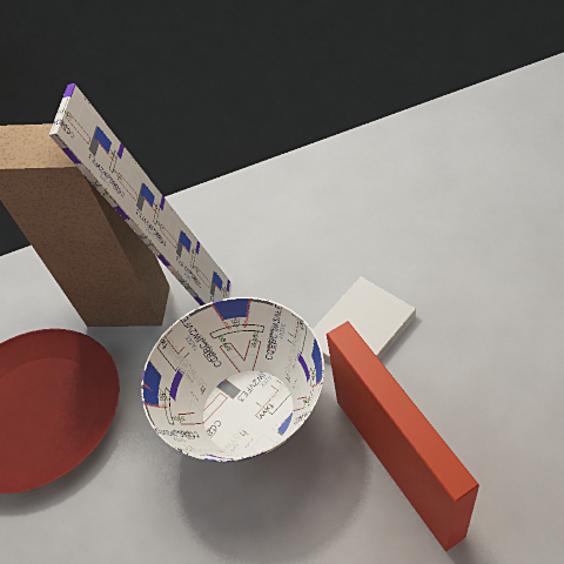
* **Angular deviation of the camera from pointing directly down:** 36°
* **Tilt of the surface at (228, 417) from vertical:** 90°
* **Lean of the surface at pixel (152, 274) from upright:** 0°
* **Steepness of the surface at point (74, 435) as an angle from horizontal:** 0°
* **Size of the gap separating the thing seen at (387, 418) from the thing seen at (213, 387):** 5 mm
